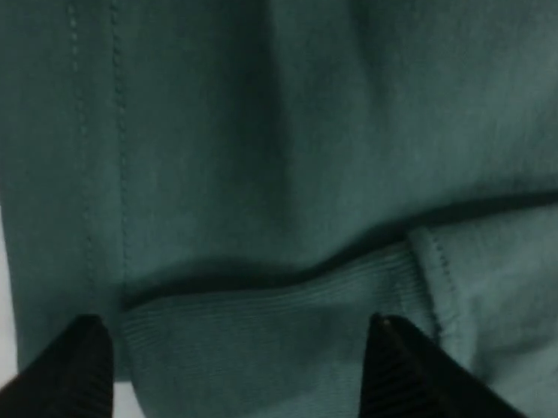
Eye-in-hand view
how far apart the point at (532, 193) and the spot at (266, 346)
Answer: 53mm.
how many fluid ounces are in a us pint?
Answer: there are 16 us fluid ounces in a us pint.
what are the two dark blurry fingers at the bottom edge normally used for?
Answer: they're used for gripping and picking things up.
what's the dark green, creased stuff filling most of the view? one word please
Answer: fabric
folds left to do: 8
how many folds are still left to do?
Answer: 8 folds
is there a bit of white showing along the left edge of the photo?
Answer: yes, a strip of white shows at the lower left edge.
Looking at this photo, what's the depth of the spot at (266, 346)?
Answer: 125mm.
